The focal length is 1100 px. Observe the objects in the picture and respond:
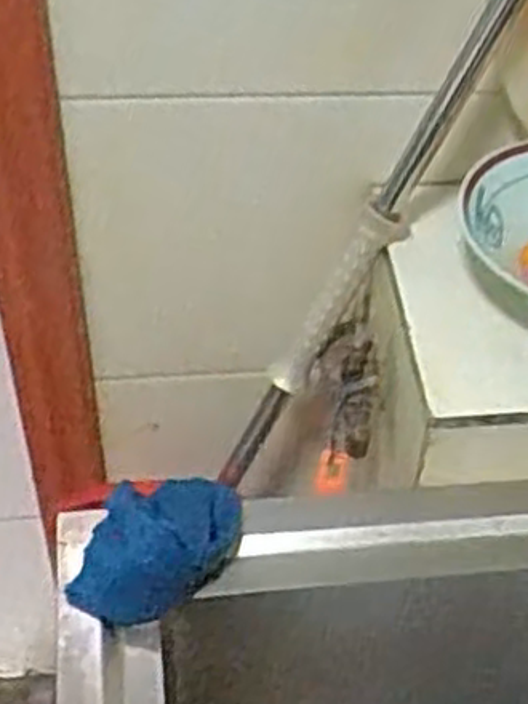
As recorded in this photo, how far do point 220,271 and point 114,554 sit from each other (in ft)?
1.24

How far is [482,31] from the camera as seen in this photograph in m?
0.82

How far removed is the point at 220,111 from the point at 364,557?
0.38 m

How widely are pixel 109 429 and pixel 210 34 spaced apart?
1.281 ft

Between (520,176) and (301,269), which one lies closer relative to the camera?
(520,176)

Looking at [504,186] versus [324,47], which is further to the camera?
[324,47]

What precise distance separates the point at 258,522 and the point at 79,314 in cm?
33.7

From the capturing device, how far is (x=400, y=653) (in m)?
0.83

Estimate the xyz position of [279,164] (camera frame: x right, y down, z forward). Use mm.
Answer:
(14, -156, 944)

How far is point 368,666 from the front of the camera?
832mm

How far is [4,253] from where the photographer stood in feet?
3.28

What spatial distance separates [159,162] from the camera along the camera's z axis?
0.95m

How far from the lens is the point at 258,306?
104.5cm

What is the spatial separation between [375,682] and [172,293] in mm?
411

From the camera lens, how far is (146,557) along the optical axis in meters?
0.71

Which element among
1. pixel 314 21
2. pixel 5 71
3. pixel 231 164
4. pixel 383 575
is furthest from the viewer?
pixel 314 21

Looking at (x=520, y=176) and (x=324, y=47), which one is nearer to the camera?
(x=520, y=176)

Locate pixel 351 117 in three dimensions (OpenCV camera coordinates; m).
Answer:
(0.070, -0.186, 0.899)

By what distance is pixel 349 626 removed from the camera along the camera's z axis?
800 millimetres

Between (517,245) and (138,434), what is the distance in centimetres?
43.0

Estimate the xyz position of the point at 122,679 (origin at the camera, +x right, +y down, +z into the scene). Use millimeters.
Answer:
(-90, 207, 683)

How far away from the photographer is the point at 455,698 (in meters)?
0.87

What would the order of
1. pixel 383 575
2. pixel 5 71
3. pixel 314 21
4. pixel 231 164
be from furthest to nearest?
pixel 314 21
pixel 231 164
pixel 5 71
pixel 383 575
